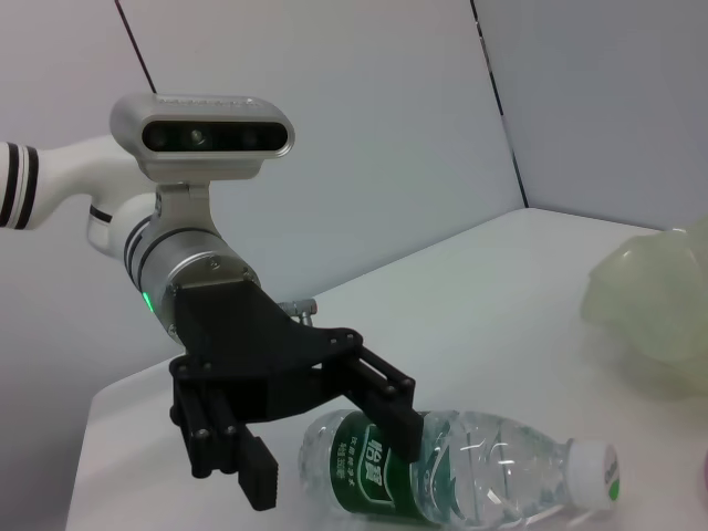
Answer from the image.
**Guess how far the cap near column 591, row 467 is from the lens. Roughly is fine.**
In camera coordinates, the cap near column 591, row 467 has a depth of 32cm.

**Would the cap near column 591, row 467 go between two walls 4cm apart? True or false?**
True.

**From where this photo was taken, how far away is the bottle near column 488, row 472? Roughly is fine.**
From the viewpoint of this photo, the bottle near column 488, row 472 is 34cm away.

